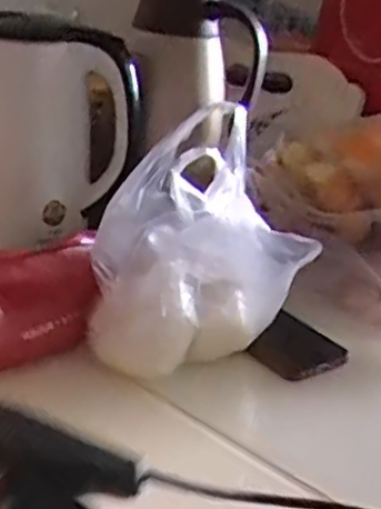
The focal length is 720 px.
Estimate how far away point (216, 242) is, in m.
0.487
